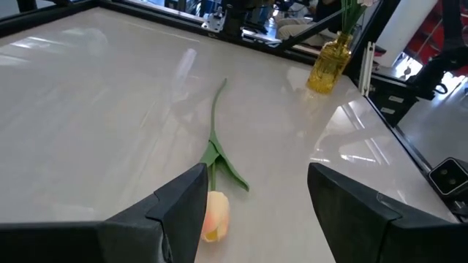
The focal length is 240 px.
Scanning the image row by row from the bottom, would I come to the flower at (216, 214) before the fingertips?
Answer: Yes.
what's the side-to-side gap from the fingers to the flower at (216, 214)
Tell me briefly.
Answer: About 1.1 in left.
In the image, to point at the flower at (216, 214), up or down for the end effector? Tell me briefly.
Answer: Looks like down.
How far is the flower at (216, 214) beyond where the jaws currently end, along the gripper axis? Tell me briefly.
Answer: 2.9 in more.
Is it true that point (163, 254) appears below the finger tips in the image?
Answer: Yes.
